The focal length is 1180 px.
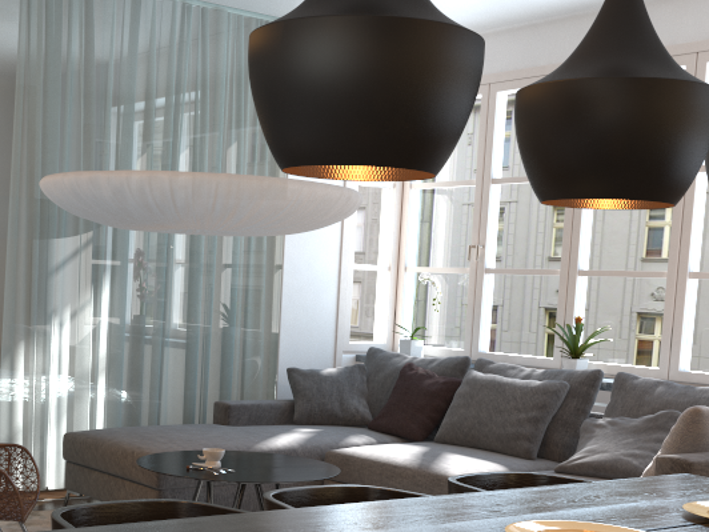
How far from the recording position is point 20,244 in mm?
6087

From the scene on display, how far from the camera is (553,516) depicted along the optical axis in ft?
9.54

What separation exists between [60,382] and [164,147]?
144cm

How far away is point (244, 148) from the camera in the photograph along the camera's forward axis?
23.1 feet

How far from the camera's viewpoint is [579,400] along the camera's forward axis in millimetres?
5909

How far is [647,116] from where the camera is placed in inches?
94.9

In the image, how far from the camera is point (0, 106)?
237 inches

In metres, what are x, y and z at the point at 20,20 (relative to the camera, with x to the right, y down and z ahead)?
(-1.70, -1.25, 6.09)

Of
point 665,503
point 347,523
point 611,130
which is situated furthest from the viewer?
point 665,503

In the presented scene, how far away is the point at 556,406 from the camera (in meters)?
5.88

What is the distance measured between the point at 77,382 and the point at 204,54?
1.99 meters

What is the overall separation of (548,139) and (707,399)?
3247 millimetres

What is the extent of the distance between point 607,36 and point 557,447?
141 inches

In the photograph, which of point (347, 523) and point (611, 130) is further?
point (347, 523)

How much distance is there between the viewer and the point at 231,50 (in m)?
6.96

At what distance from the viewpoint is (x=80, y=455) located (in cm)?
586

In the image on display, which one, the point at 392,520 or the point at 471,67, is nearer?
the point at 471,67

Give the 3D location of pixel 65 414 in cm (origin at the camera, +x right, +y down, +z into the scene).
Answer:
(-156, 79, 626)

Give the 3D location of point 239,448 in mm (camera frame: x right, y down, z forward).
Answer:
(-557, 885, 5674)

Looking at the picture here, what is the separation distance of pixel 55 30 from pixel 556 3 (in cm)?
267

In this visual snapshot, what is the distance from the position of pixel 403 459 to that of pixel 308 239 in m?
2.10

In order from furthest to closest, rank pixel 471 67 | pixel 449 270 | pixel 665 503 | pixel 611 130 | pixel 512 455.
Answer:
pixel 449 270
pixel 512 455
pixel 665 503
pixel 611 130
pixel 471 67

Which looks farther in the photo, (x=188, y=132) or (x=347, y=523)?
(x=188, y=132)
